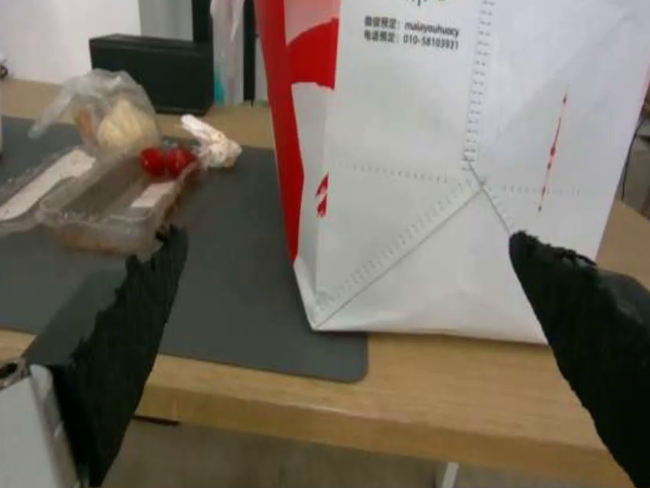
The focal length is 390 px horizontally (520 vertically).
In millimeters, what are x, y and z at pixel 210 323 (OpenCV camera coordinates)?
(-85, 44, 285)

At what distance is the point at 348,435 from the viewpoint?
24.8cm

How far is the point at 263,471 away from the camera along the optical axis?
111.0 cm

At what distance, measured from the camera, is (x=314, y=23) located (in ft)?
0.80

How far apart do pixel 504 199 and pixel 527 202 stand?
16 millimetres

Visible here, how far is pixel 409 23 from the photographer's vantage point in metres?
0.23

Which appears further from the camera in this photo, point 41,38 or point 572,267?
point 41,38

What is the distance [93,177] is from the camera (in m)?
0.41

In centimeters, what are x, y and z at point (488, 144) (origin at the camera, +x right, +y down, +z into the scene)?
(10.3, -4.7, 24.6)

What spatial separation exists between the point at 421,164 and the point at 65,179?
38.0 centimetres

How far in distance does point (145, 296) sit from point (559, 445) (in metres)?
0.25

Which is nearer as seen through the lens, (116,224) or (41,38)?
(116,224)

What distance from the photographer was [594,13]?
229 mm

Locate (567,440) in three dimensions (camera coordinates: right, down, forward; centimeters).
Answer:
(15.1, 9.2, 24.2)

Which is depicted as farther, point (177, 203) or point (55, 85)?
point (55, 85)

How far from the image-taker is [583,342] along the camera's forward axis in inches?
3.68

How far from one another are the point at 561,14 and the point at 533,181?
7.5cm

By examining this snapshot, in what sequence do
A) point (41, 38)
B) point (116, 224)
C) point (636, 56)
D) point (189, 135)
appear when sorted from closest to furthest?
1. point (636, 56)
2. point (116, 224)
3. point (189, 135)
4. point (41, 38)

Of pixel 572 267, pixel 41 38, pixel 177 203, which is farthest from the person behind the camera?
pixel 41 38

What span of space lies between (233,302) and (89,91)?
367 mm

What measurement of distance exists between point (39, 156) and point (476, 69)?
53.2 centimetres

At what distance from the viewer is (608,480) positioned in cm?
24.3

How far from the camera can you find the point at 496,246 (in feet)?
0.88
